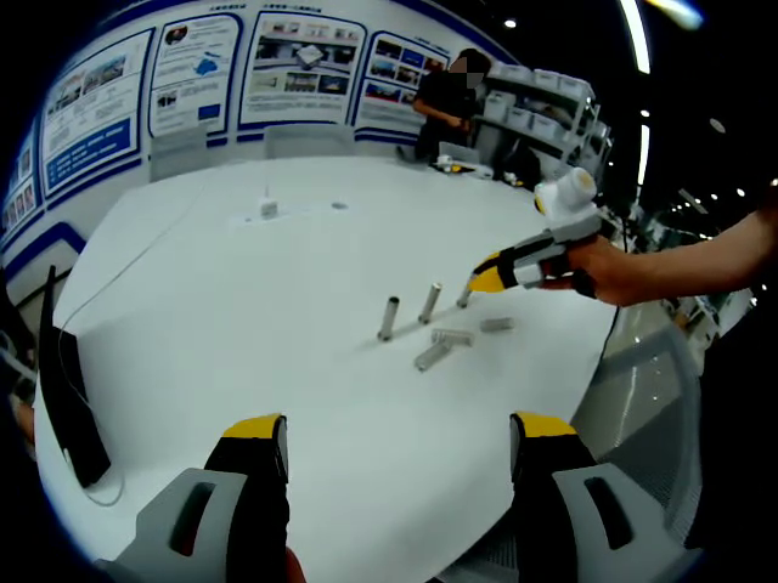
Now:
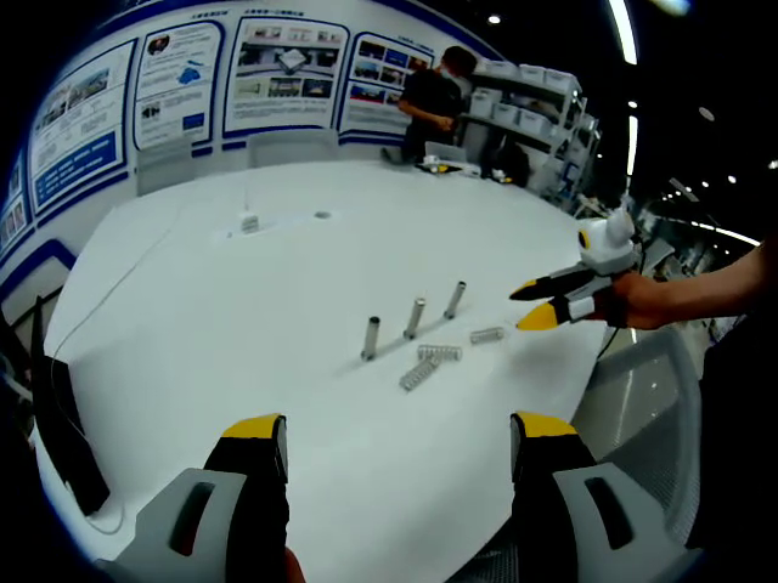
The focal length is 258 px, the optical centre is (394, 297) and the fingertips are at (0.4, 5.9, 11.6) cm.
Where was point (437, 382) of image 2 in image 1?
[450, 365]
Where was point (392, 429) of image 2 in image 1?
[405, 408]
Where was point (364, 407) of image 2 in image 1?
[378, 386]
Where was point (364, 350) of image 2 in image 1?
[380, 330]
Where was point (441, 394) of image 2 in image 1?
[453, 378]
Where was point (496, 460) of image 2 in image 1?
[499, 456]
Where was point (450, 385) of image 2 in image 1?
[462, 370]
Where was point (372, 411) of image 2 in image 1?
[386, 390]
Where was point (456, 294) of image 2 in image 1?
[469, 284]
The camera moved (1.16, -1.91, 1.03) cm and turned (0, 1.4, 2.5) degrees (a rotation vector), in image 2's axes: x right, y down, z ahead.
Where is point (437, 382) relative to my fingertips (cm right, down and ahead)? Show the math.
Match in image 1: (450, 365)
Lens distortion: small
With the camera's turn undone = (450, 365) rotated by (0, -1.4, -2.5) degrees = (446, 362)
Shift in y = 362 - 382 = -20 px
Pixels from centre = 362 - 297 = 65 px
Depth = (focal length · move down - pixels from centre · move ahead) / shift = (258 · (-1.91) - 65 · 1.03) / (-20) = (-492.78 - 66.95) / (-20) = -559.73 / (-20) = 28.0 cm
Right of the camera ≈ 5.0 cm
Down from the camera ≈ 9.8 cm
Offset = (right, down, depth) - fingertips = (5.0, 9.8, 28.0) - (0.4, 5.9, 11.6) = (4.6, 3.9, 16.4) cm
Between the fingers? no
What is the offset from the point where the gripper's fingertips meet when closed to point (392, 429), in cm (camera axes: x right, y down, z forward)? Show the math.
Match in image 1: (405, 408)
Lens distortion: too large to triangulate
Depth by eye ≈ 22.0 cm
Right of the camera ≈ -0.2 cm
Down from the camera ≈ 12.5 cm
Offset = (right, down, depth) - fingertips = (-0.2, 12.5, 22.0) - (0.4, 5.9, 11.6) = (-0.6, 6.6, 10.4) cm
Between the fingers? no
